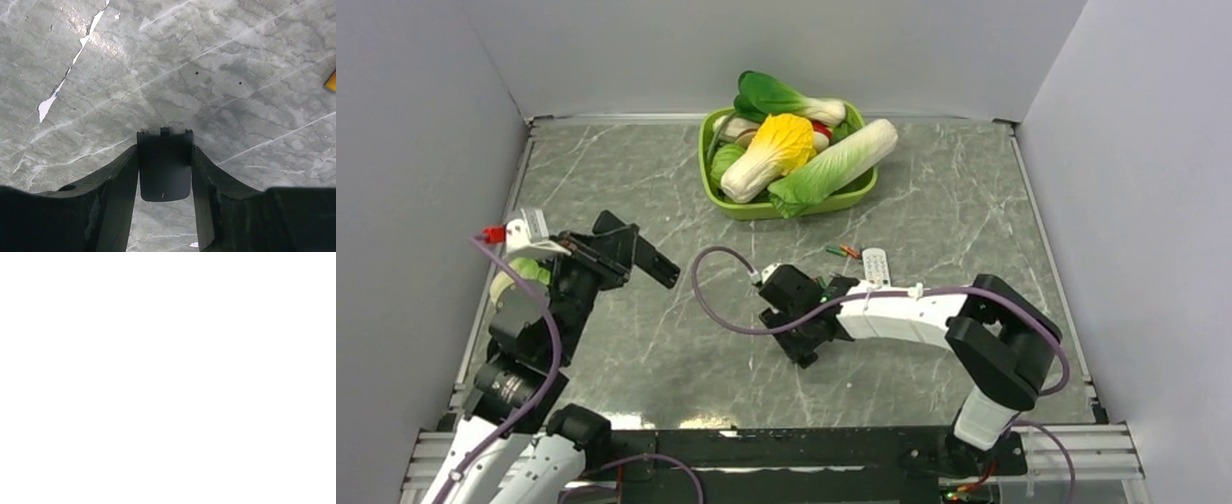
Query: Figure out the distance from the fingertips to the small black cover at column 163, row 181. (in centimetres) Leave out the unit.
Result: 2.3
